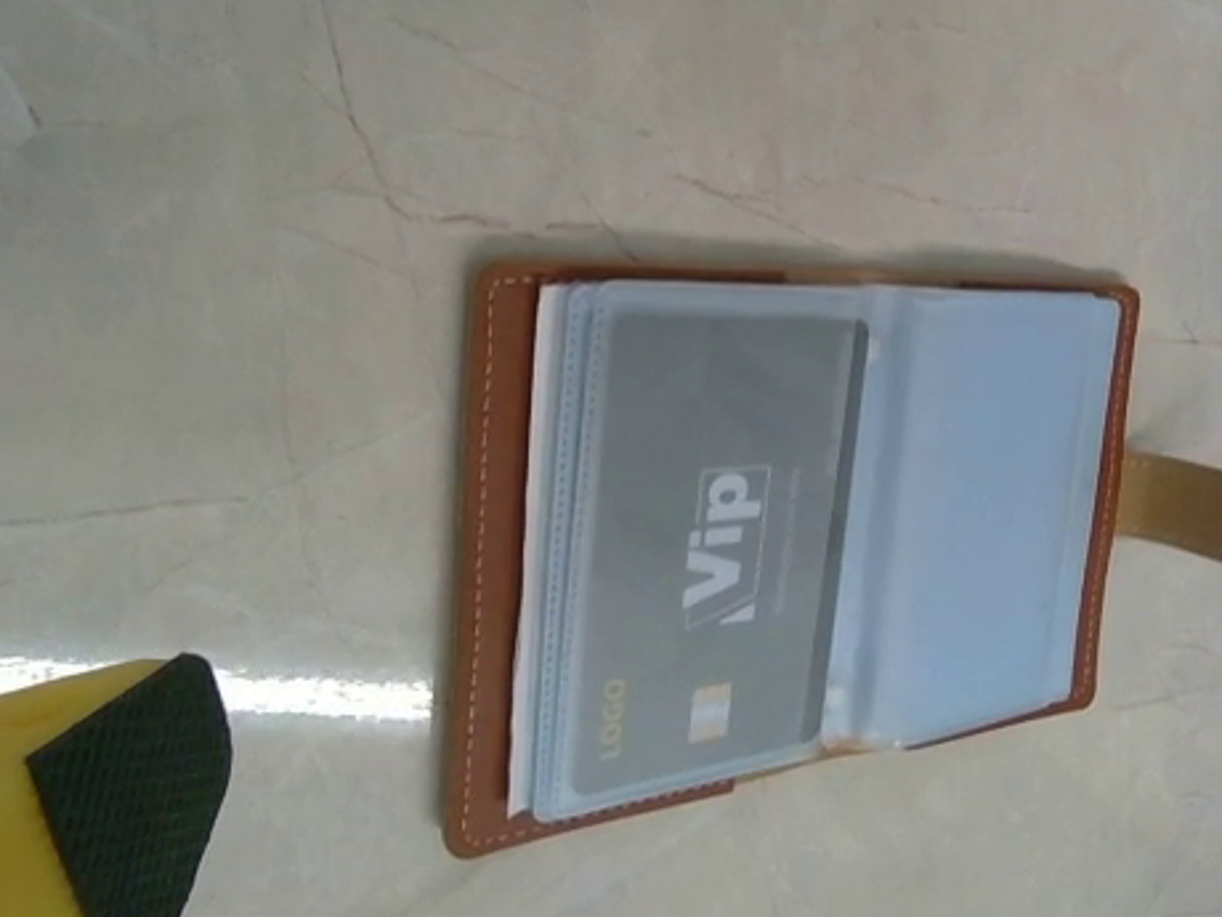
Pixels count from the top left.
What is the true length of the grey credit card, not its size in pixels (millimetres)? A rough figure will do. Number only.
86
